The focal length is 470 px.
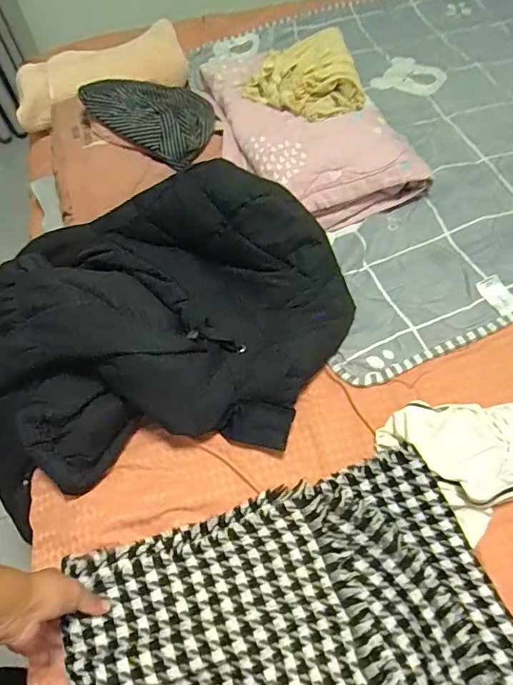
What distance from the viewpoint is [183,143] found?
0.802 meters

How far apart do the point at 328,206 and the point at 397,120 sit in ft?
1.121

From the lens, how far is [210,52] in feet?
3.743

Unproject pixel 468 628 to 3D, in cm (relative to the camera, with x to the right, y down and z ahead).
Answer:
(24.4, 32.8, 54.6)

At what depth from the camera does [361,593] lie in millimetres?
571

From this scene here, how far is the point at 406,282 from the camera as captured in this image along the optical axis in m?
0.813

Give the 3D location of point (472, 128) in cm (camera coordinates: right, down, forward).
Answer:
(46.5, -46.0, 102.1)

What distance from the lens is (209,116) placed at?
2.772 ft

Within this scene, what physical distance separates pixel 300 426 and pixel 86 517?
0.317m

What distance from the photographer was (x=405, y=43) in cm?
118.2

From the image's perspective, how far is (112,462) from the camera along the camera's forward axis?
0.659 meters

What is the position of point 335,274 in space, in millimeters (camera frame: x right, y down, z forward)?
(120, -103, 722)

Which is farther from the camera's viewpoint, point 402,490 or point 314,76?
point 314,76

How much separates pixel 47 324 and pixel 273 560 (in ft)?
1.395

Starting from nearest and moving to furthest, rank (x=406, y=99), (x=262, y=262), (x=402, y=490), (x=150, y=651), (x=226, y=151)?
(x=150, y=651) < (x=402, y=490) < (x=262, y=262) < (x=226, y=151) < (x=406, y=99)

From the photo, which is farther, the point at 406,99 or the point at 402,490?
the point at 406,99

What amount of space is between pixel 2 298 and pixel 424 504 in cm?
64.1

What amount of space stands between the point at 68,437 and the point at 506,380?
25.11 inches

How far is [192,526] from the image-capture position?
2.026ft

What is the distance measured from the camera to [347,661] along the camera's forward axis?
0.529 meters

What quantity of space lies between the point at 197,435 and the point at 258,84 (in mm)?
681

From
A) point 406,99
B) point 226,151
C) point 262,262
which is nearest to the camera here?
point 262,262

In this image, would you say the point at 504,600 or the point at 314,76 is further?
the point at 314,76
